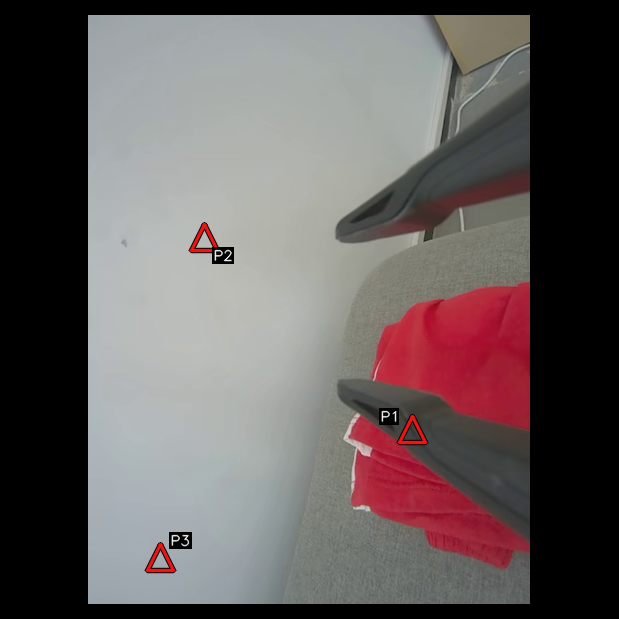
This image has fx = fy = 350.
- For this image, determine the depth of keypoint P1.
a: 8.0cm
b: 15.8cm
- a: 8.0cm
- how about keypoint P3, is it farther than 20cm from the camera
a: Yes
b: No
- a: Yes
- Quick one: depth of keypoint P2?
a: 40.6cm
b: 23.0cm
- a: 40.6cm
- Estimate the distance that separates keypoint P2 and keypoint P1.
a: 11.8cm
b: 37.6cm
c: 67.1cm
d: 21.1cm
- b: 37.6cm
